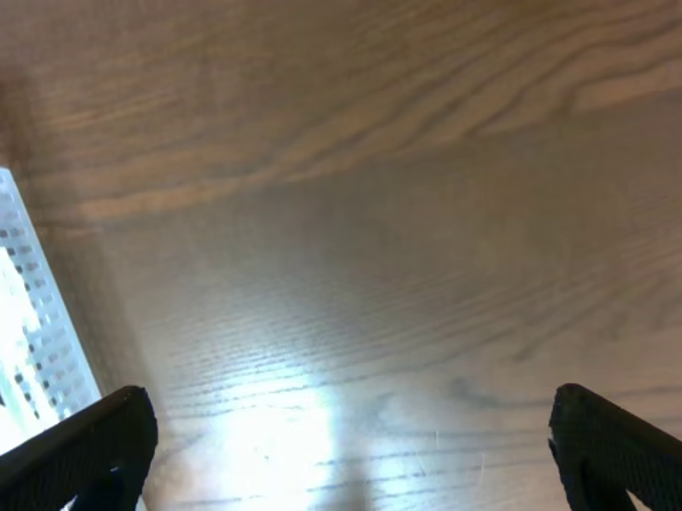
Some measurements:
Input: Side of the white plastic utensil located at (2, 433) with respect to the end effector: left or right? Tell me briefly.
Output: My answer: left.
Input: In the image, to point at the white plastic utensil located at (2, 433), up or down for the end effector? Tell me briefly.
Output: Needs to go down.
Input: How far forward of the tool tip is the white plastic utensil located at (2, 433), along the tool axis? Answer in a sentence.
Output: The white plastic utensil located at (2, 433) is 201 millimeters ahead.
